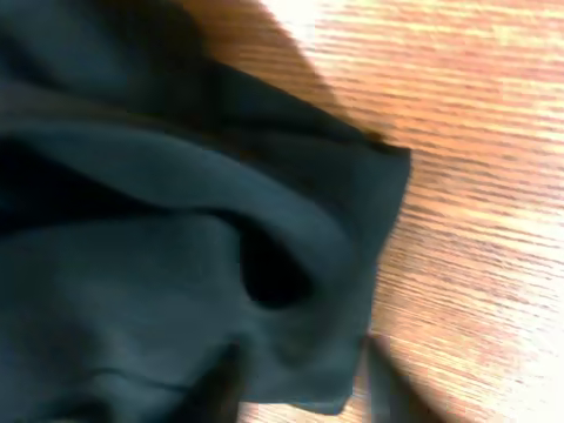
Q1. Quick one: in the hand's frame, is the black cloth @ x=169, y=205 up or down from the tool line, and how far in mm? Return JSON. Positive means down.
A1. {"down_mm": -17}

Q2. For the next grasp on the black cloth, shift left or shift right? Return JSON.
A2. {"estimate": "left"}

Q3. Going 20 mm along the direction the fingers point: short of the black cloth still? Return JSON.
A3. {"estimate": true}

